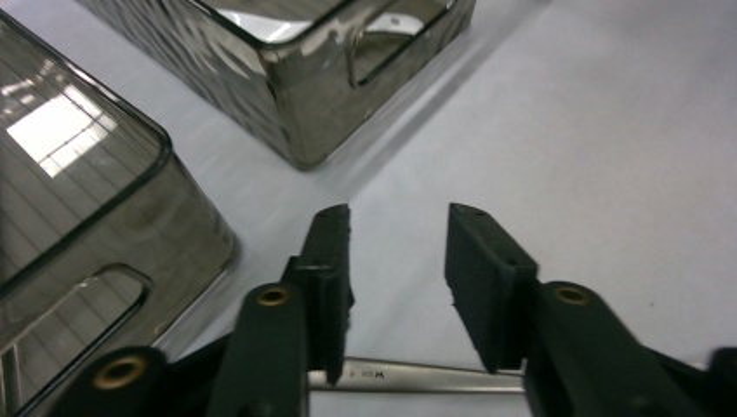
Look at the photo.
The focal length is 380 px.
which one is more distant pixel (x=449, y=350) or pixel (x=574, y=59)
Answer in a sentence. That would be pixel (x=574, y=59).
Estimate the depth separation of pixel (x=574, y=160) relative to pixel (x=25, y=35). Tell me briefly. Roughly 0.060 metres.
what is distance of pixel (x=736, y=150) to the camera
Tell me briefly. Estimated at 0.192 metres.
What's the range from the camera to pixel (x=527, y=89)? Tell me briefly. Somewhere near 0.210 metres.
Camera-to-pixel (x=56, y=171) range? Answer in a sentence. I'd estimate 0.184 metres.
